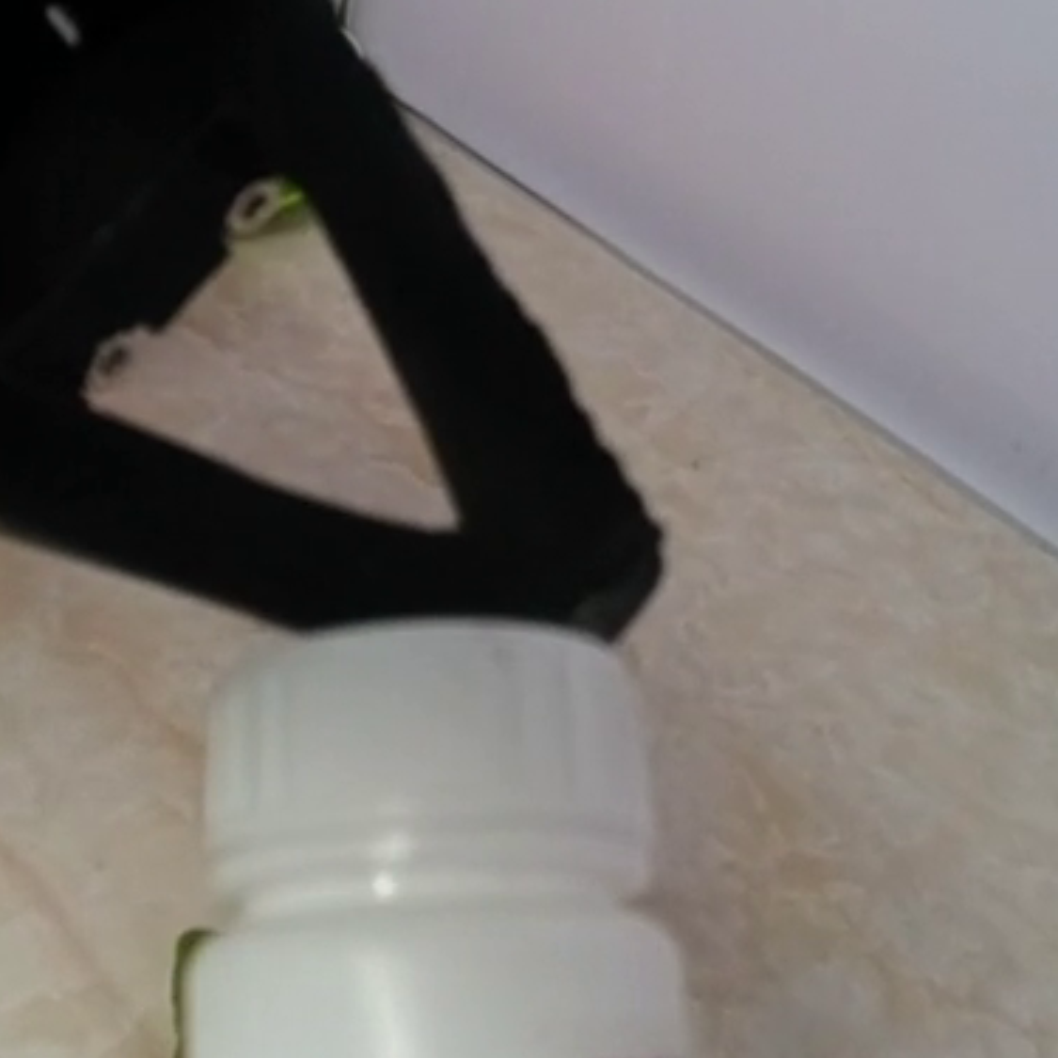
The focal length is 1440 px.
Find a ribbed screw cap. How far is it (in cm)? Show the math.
Location: (424, 740)
Edge pixels: (210, 757), (644, 757)
Apparent span = 644 - 210 = 434 px
Actual span ≈ 2.7 cm
Depth = focal length · actual span / apparent span = 1440 · 2.7 / 434 = 9.0 cm
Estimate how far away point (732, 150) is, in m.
0.672
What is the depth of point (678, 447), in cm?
56.8
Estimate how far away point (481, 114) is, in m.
0.799
